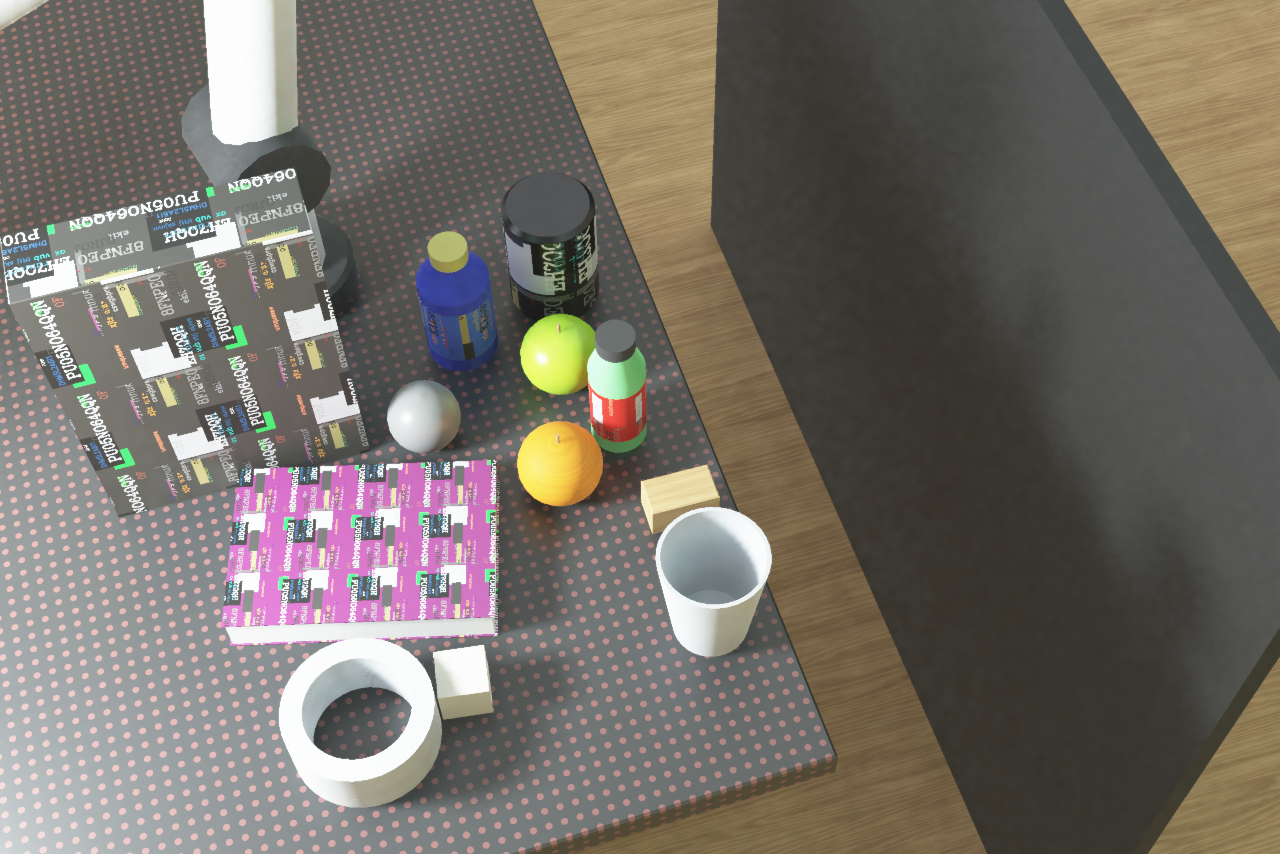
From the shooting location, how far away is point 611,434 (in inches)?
52.58

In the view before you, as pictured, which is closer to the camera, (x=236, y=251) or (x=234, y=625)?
(x=236, y=251)

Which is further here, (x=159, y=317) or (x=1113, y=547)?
(x=1113, y=547)

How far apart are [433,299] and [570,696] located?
0.324 m

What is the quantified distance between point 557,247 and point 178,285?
0.317 meters

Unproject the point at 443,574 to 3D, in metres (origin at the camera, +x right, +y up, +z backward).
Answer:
(-0.144, -0.108, -1.263)

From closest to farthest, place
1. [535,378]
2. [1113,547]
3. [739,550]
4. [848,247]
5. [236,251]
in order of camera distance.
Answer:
[236,251] → [739,550] → [535,378] → [1113,547] → [848,247]

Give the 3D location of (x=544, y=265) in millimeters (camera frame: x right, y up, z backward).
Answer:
(-75, 127, -1359)

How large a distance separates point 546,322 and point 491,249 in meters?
0.144

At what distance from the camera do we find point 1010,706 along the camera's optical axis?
1.875 metres

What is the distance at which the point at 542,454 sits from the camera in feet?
4.225

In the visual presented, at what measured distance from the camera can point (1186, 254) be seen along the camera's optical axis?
1.237 metres

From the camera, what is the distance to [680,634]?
1.244m

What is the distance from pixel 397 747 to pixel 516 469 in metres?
0.265

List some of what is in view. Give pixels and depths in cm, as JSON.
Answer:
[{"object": "block", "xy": [463, 682], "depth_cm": 120.9}, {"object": "ball", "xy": [424, 416], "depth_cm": 131.5}]

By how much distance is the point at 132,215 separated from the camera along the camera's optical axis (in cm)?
114.5

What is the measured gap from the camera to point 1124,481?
1.440m

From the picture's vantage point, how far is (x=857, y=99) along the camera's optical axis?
184.2 centimetres
